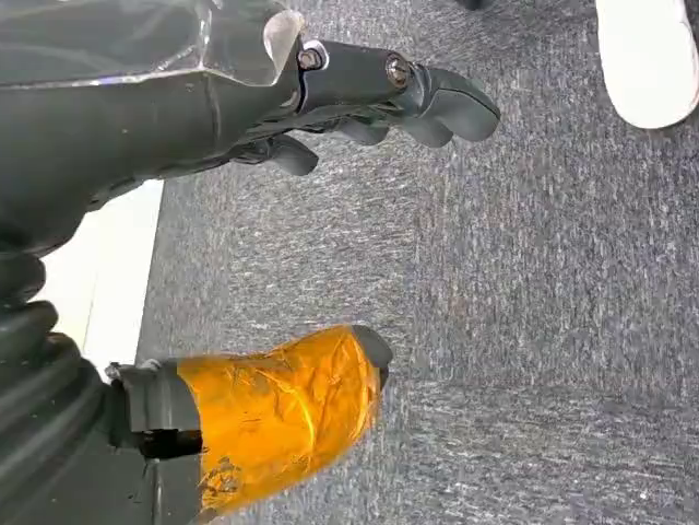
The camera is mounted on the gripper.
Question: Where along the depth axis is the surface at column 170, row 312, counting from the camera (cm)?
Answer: 112.5cm.

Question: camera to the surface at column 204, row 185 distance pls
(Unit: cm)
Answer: 113.6cm.

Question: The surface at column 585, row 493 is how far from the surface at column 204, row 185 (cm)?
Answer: 98.7cm.

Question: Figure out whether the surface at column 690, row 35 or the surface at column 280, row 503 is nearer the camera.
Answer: The surface at column 690, row 35.

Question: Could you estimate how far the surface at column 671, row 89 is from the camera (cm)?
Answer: 46.9cm.

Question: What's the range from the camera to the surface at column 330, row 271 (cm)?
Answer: 79.0cm.

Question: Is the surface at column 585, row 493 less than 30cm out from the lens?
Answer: No.

